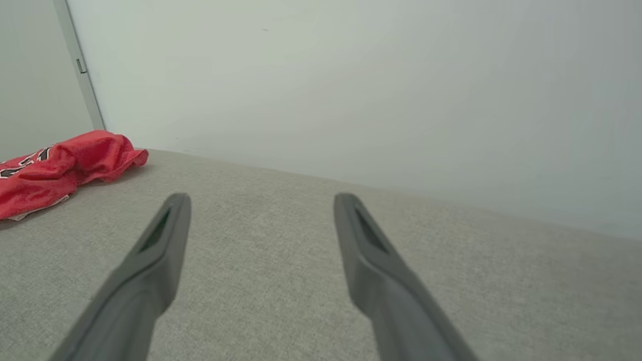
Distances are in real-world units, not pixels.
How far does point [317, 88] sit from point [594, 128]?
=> 37.1 cm
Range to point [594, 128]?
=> 49.0 cm
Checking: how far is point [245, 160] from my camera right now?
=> 75.0 cm
